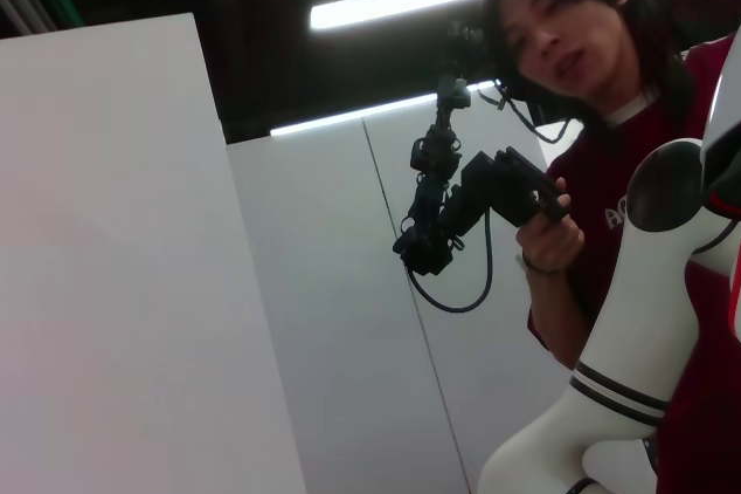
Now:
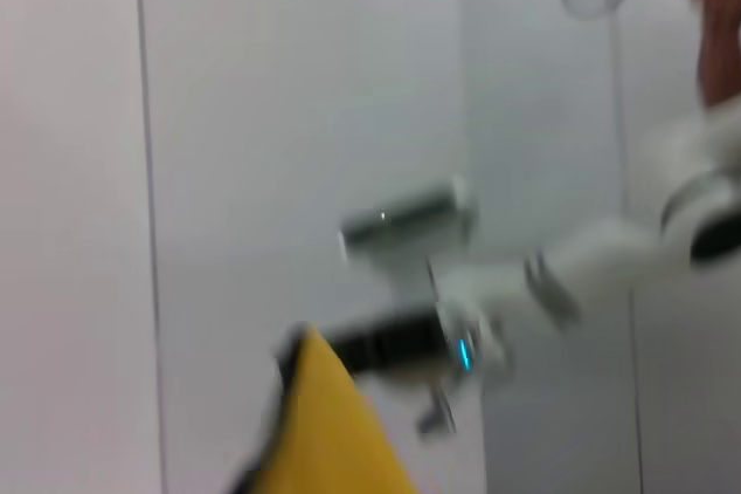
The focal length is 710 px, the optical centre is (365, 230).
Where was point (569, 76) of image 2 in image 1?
[368, 290]
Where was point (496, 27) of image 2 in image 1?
[291, 255]
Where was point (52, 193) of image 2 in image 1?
out of view
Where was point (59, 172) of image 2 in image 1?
out of view
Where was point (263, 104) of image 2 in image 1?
[63, 420]
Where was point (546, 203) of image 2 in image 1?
[374, 417]
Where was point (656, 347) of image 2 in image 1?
out of view
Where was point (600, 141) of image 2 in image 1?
[409, 345]
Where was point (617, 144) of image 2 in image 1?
[425, 346]
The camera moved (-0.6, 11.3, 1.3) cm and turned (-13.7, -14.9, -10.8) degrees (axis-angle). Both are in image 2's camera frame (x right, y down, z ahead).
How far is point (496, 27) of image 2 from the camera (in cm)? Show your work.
Match in image 1: (291, 255)
Lens distortion: small
Corrected for the turn = (291, 255) rotated by (13.7, 14.9, 10.8) degrees = (490, 86)
Disparity in y = 86 - 27 = 59 px
Pixels from centre = 86 - 230 = -144 px
Depth = (focal length * move down - pixels from centre * move ahead) / disparity = (710 * 11.3 - (-144) * 1.3) / 59 = (8023 - (-187.2)) / 59 = 8210.2 / 59 = 139.2 cm
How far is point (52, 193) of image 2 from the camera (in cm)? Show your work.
Match in image 1: out of view, so can't triangulate
Depth by eye ~ 66.0 cm
